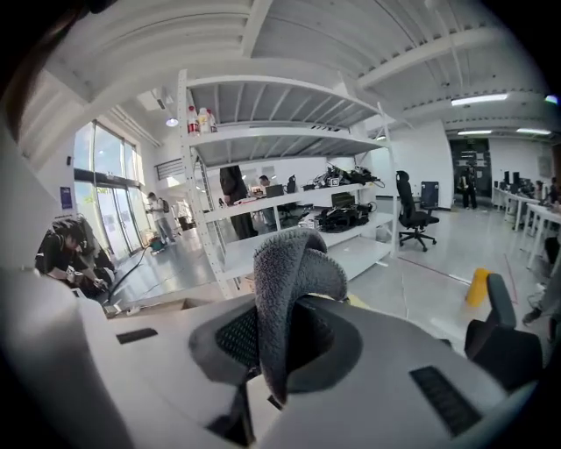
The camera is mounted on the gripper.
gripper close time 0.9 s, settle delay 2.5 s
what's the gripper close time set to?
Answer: 0.9 s
Give the 3D distance separating the point at <289, 281> and point <325, 291>.
Answer: around 1.5 inches
Depth of the point at <289, 281> from the viewer?
Answer: around 3.1 inches
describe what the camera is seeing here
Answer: A wide fisheye view of a bright white workspace with a shelving rack, desks, chairs and several people, with a curved grey textured piece up close in front.
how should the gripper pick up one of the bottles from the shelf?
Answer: Grip gently around the body, keep upright
Can you see whether point <318, 338> or point <371, 167> is farther from the camera?
Answer: point <371, 167>
depth of point <289, 308>
Answer: around 3.2 inches
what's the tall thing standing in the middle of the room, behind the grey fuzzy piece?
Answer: It's a white metal shelving rack.
